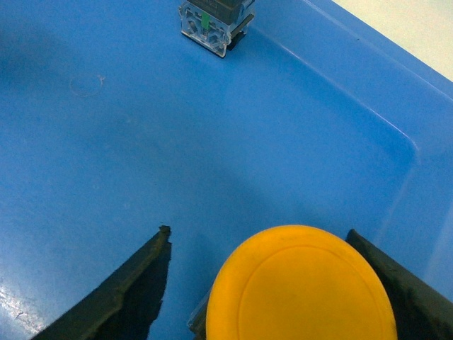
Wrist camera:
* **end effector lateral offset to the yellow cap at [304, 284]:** 1.0 centimeters right.
